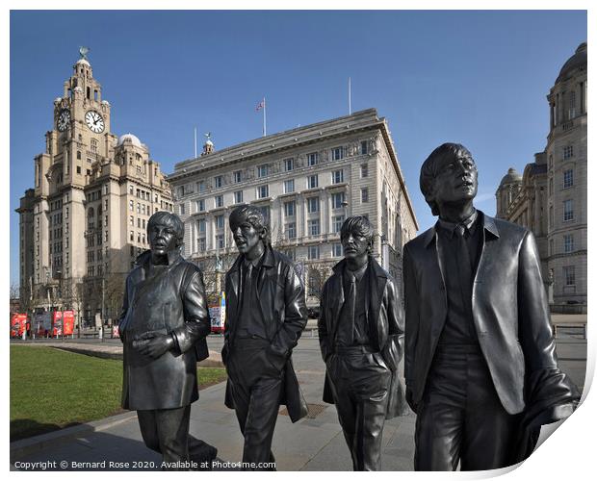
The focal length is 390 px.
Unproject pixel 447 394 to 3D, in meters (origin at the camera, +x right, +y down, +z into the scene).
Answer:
(0.90, 0.94, 2.34)

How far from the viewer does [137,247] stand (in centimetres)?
7131

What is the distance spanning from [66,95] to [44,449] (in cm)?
7979

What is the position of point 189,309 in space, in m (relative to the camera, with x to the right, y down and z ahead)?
(-1.05, 0.66, 3.72)

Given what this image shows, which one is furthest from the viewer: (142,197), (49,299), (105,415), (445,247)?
(142,197)

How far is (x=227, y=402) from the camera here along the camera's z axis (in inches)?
155

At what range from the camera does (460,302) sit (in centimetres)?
236

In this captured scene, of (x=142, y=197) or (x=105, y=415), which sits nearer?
(x=105, y=415)

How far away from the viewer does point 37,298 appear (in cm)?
4847

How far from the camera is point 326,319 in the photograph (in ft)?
13.0

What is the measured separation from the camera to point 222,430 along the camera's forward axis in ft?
19.2

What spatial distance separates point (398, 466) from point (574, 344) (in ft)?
46.7

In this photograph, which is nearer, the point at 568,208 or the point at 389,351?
the point at 389,351

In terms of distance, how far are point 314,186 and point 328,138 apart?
21.2ft

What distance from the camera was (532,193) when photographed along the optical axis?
181ft

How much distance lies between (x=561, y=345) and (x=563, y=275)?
28.4m

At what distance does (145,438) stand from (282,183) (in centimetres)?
5007

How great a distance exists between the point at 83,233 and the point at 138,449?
7607 cm

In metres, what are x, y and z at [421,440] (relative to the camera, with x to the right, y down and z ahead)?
(0.76, 1.24, 2.40)

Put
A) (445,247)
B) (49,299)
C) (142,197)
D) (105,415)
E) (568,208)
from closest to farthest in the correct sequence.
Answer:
(445,247) < (105,415) < (568,208) < (49,299) < (142,197)

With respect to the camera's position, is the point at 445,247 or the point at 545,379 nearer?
the point at 545,379

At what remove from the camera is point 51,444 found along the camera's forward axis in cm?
512

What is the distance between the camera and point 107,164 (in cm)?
6888
